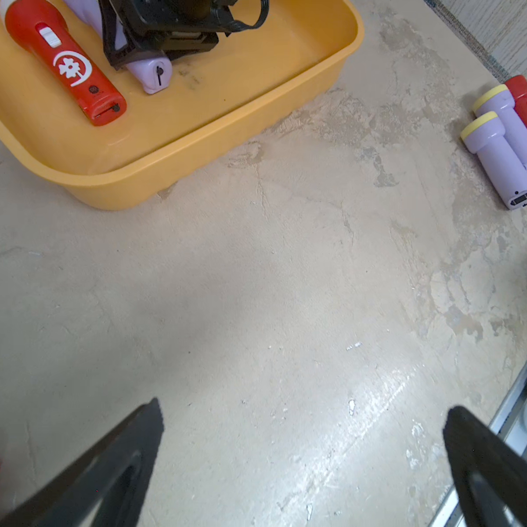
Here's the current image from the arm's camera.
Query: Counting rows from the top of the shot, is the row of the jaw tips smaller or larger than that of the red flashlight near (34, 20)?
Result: larger
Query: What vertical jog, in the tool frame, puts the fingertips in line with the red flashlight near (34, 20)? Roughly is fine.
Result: 14 centimetres up
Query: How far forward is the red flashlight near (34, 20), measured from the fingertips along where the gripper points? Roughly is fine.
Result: 25 centimetres
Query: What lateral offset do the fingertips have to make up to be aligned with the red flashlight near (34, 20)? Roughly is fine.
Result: 24 centimetres left
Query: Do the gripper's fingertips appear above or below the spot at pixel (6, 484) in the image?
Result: above
